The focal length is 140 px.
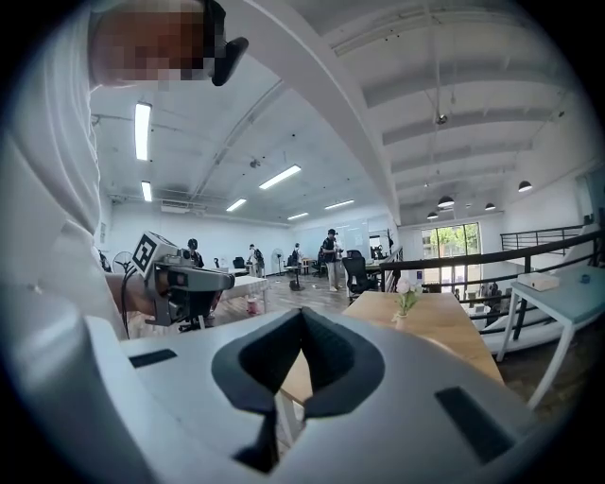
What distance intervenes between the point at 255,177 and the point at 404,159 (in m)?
4.63

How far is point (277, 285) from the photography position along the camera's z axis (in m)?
4.93

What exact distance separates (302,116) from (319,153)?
1.24 metres

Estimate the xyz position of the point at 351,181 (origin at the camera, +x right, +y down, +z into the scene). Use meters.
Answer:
(1.856, -2.151, 4.952)

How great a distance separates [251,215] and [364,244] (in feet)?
15.99

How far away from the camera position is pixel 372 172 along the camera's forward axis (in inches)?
65.52

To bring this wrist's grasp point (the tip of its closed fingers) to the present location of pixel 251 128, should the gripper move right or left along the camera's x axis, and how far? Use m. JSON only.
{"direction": "left", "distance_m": 0.969}

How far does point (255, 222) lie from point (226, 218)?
4.169 ft

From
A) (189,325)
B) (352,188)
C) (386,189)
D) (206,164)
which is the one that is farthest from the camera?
(352,188)

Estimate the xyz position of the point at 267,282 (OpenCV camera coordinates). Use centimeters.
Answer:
(-58.2, 76.0, 238.4)

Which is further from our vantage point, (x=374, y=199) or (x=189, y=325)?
(x=374, y=199)

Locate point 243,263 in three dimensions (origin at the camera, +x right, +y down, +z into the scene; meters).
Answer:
(-2.454, 1.048, 5.734)

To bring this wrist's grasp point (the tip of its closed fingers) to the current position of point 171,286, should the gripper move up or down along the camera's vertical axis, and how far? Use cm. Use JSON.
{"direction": "down", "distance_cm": 2.5}

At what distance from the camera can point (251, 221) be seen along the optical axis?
6.05 metres

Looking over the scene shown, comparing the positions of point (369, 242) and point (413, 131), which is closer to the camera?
point (413, 131)

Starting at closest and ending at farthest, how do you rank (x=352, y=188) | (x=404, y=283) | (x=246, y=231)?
1. (x=404, y=283)
2. (x=352, y=188)
3. (x=246, y=231)

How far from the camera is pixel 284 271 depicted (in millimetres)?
6723

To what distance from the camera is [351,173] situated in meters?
4.43

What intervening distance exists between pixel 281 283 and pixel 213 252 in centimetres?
283.8

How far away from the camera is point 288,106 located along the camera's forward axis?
1972 millimetres

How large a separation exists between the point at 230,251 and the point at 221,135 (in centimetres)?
434.5

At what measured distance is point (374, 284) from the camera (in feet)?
7.95

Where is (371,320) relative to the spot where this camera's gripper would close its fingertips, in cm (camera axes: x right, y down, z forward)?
(43.0, 44.2, 62.8)

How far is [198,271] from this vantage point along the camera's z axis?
0.613 ft

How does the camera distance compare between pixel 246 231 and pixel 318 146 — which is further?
pixel 246 231

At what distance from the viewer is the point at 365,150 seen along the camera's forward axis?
1.23 m

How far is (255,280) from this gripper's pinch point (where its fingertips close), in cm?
246.7
